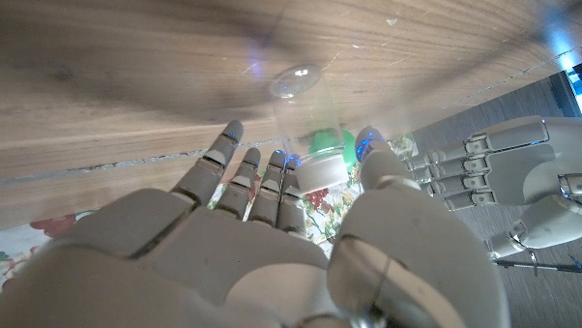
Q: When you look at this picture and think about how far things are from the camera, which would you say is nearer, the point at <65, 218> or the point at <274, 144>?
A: the point at <274, 144>
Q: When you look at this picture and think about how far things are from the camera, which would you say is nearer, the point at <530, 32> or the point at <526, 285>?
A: the point at <530, 32>
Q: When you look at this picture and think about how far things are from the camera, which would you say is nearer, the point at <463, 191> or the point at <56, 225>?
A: the point at <463, 191>
